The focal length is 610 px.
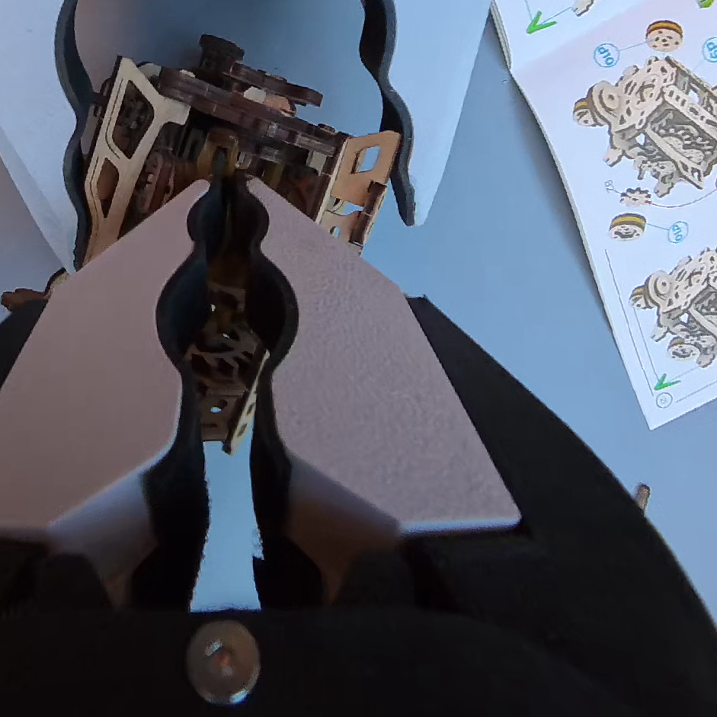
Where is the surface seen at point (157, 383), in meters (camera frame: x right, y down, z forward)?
(-0.027, 0.003, 0.079)

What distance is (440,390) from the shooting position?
86 millimetres

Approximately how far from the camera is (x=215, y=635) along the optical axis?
0.06 m

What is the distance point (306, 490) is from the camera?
73 millimetres

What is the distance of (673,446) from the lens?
0.929ft

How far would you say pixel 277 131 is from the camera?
0.12 metres

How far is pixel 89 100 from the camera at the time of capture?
114mm

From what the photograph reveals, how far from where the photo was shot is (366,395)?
0.08 meters

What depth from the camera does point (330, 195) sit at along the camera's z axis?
0.14 metres

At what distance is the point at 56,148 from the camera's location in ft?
0.36
